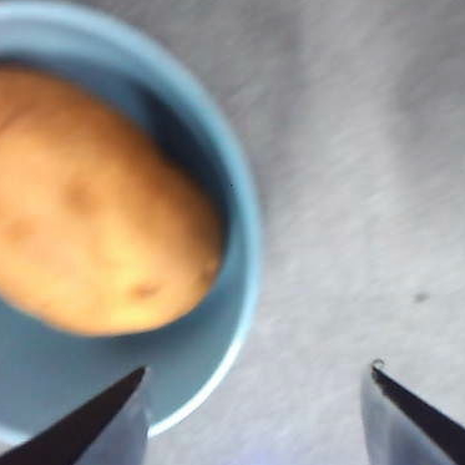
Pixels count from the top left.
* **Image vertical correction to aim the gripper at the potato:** up
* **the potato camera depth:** 0.146 m
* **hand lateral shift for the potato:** left 0.050 m
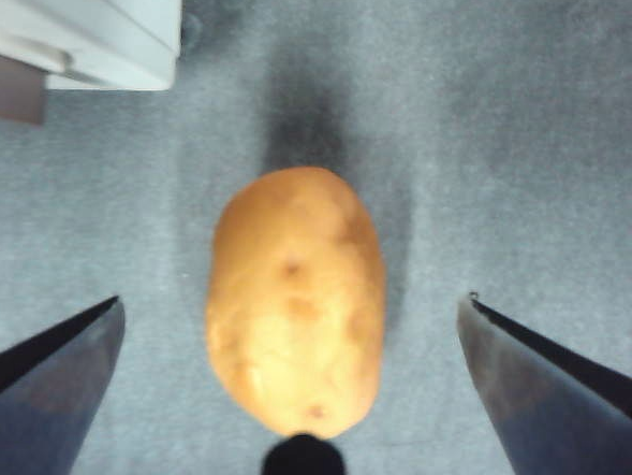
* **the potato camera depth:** 0.148 m
